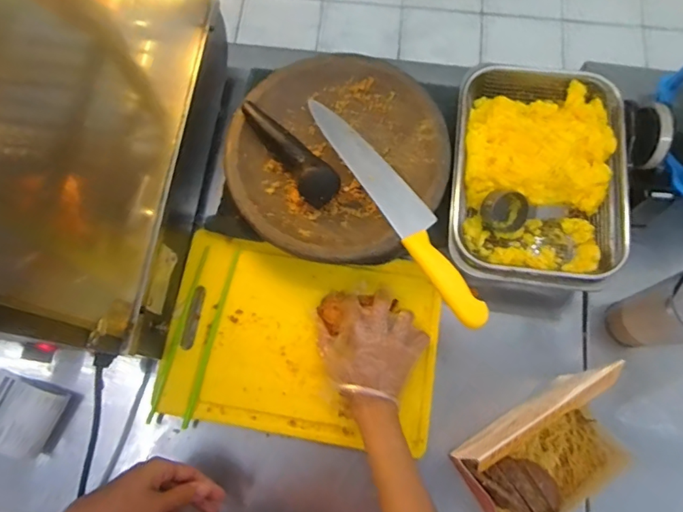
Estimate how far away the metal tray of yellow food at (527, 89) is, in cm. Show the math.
Opposite edges: (538, 69), (538, 286)
Real size ≈ 29.3 cm
Size in the image = 286 − 69 = 217 px
Focal length ≈ 490 px
Distance = focal length × real size / size in the image = 490 × 29.3 / 217 = 66.2 cm
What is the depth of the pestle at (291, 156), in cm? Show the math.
Opposite edges: (241, 106), (332, 198)
Real size ≈ 17.0 cm
Size in the image = √((332 − 241)² + (198 − 106)²) = 129 px
Distance = focal length × real size / size in the image = 490 × 17.0 / 129 = 64.6 cm
